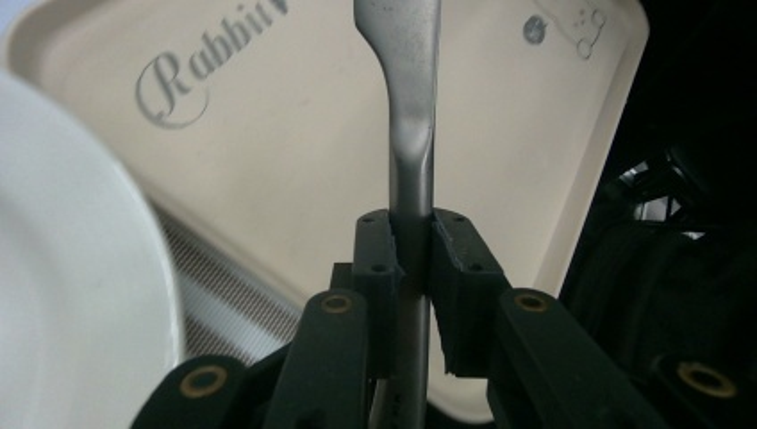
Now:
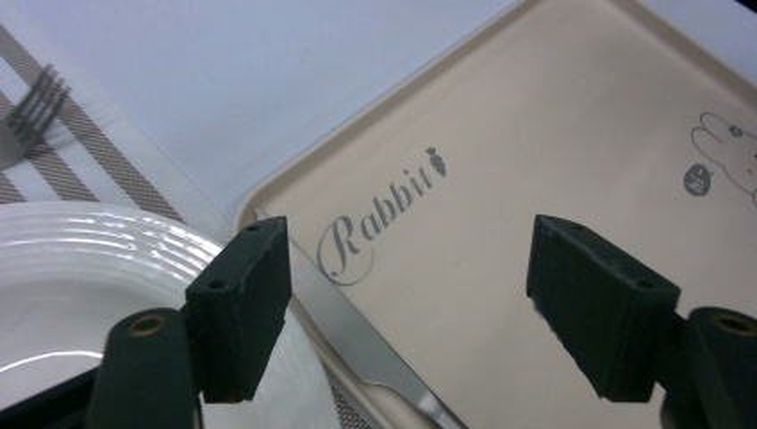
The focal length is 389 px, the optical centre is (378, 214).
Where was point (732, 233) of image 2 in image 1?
[560, 77]
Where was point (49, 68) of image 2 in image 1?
out of view
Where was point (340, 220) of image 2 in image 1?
[162, 57]
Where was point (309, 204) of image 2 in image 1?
[119, 38]
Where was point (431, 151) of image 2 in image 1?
out of view
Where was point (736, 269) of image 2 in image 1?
[561, 107]
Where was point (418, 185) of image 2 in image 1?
[256, 21]
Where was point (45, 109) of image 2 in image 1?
out of view
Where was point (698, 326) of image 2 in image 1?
on the gripper
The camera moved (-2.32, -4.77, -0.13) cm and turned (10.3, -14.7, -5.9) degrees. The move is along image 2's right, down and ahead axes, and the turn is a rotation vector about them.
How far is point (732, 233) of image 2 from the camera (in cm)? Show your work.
In image 1: (560, 77)
Lens distortion: small
Without the rotation = (560, 77) rotated by (-10.3, 14.7, 5.9) degrees = (701, 162)
Parallax in y = 162 - 233 = -71 px
Pixels from centre = 162 - 214 = -52 px
Depth = (focal length · move down - pixels from centre · move ahead) / parallax = (389 · (-4.77) - (-52) · (-0.13)) / (-71) = (-1855.53 - 6.76) / (-71) = -1862.29 / (-71) = 26.2 cm
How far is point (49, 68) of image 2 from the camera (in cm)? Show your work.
In image 1: out of view, so can't triangulate
Depth ≈ 21.3 cm
